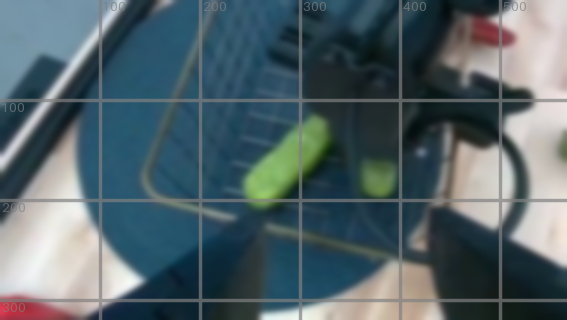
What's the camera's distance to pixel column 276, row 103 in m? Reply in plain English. Pixel column 276, row 103 sits about 0.505 m away.
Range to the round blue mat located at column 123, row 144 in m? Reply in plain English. 0.490 m.
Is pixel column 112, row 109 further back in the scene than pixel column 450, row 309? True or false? true
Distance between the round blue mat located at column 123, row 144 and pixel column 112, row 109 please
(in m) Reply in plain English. Around 0.044 m, point to point.
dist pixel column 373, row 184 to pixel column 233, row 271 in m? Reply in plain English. Just about 0.366 m.
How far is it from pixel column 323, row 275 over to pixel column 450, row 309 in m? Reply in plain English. Just about 0.350 m.
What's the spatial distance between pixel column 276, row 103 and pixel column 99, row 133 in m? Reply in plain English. It comes to 0.189 m.
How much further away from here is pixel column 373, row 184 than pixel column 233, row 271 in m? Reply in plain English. 0.354 m more distance.
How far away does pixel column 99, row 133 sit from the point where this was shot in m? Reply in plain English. Pixel column 99, row 133 sits about 0.495 m away.
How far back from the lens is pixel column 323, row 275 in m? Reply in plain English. Maybe 0.434 m.
